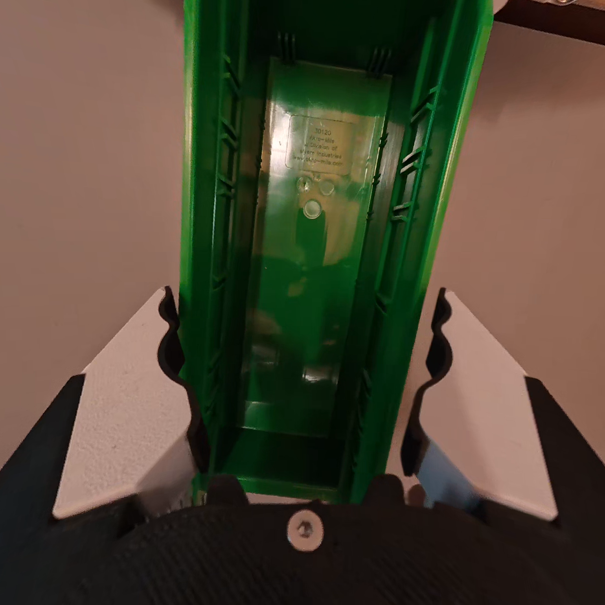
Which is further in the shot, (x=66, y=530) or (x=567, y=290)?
(x=567, y=290)

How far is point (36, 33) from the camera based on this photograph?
9.90 inches

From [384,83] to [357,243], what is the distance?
9.5 cm

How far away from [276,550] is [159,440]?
1.34 inches

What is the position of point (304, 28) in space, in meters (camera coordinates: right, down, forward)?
(0.001, -0.141, 0.168)

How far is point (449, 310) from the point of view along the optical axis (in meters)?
0.108

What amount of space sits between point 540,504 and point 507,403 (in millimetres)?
23

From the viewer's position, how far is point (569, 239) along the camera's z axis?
274 millimetres

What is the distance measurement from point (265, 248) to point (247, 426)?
0.138 m

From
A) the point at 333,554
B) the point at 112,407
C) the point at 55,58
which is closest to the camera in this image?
the point at 333,554

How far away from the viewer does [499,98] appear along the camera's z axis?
0.830 ft

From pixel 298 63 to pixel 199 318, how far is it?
0.536ft

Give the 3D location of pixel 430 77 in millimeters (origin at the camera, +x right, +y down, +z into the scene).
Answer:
(59, -104, 149)

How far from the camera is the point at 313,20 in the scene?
16.2 centimetres

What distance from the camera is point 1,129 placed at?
0.872 ft

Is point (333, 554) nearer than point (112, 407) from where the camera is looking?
Yes

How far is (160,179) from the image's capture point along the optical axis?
0.272m

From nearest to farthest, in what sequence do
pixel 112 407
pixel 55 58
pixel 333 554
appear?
pixel 333 554 → pixel 112 407 → pixel 55 58

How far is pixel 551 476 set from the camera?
60 millimetres

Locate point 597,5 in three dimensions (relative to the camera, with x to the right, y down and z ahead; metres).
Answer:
(0.219, -0.220, 0.239)

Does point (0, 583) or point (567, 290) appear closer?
point (0, 583)

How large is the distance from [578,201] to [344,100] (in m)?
0.221

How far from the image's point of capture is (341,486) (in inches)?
8.25
